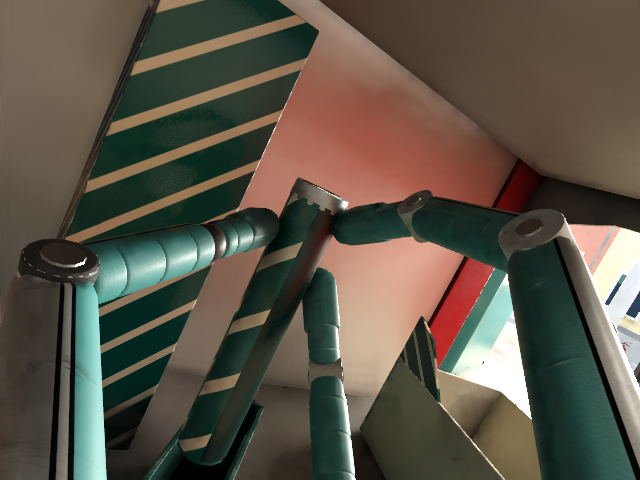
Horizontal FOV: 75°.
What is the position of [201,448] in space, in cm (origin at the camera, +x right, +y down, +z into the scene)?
(-5.0, 8.8, 17.6)

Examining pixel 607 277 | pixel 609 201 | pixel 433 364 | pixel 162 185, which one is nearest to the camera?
pixel 162 185

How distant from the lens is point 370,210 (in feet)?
0.504

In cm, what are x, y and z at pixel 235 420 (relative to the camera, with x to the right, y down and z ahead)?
(-3.6, 7.7, 17.8)

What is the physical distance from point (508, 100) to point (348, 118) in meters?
0.126

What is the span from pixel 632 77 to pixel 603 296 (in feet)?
60.135

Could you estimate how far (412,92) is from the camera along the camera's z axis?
0.379 metres

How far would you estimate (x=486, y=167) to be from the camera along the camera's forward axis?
455 millimetres

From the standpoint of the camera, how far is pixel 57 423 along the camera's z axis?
56 mm

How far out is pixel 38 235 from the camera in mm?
285

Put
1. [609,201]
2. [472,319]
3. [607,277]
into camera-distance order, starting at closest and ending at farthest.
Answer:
[609,201]
[472,319]
[607,277]

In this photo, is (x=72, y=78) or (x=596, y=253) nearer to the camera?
(x=72, y=78)

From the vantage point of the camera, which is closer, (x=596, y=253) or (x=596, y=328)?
(x=596, y=328)

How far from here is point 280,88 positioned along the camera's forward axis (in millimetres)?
225

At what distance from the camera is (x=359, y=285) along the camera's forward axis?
43.2 cm

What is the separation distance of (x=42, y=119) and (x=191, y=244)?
21.5 centimetres

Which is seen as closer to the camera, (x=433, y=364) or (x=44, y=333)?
(x=44, y=333)

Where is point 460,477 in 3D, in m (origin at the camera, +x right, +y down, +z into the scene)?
(0.099, 0.167, 0.293)

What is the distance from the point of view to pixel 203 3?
195 millimetres

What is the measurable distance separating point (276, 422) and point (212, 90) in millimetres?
278

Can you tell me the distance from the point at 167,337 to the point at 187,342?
0.413 ft

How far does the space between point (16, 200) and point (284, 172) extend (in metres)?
0.188

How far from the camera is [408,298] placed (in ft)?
1.549
